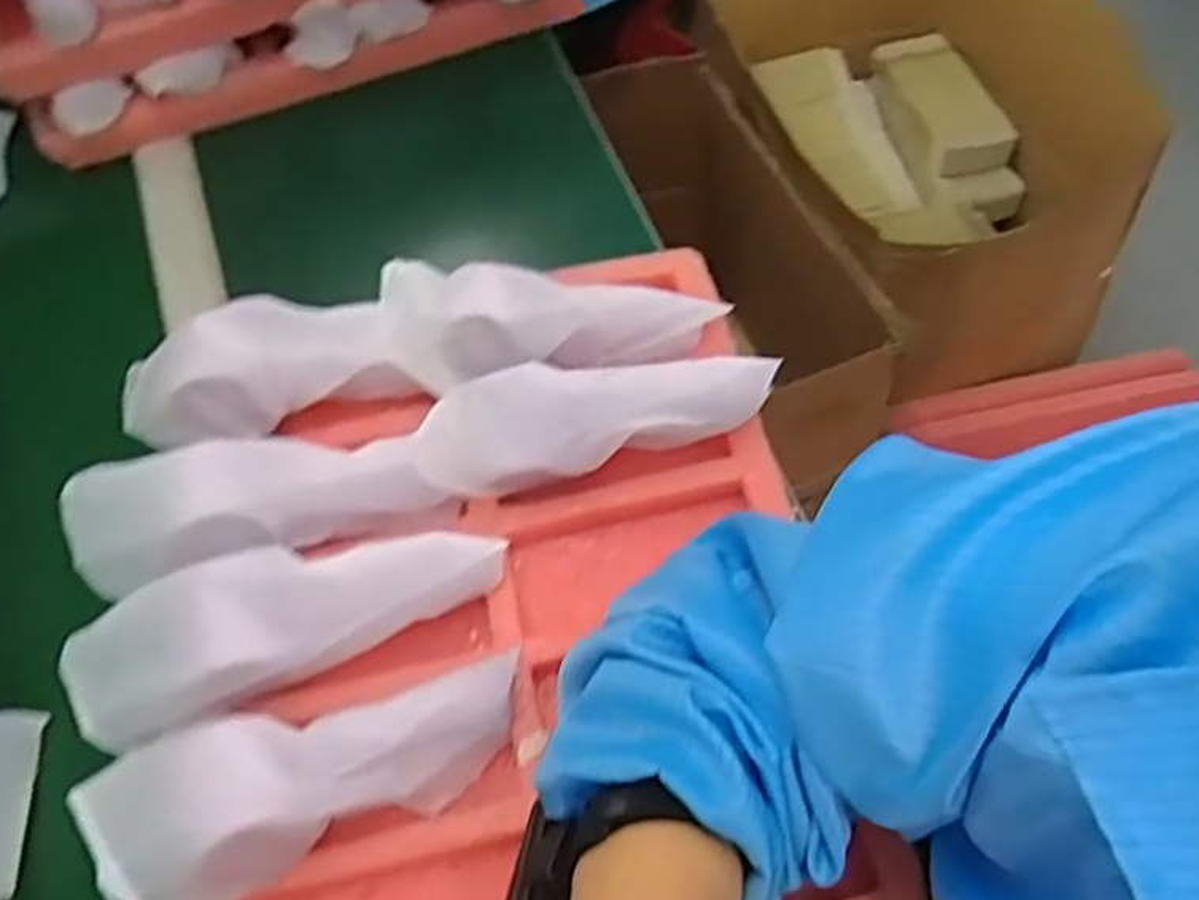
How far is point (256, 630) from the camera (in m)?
0.426
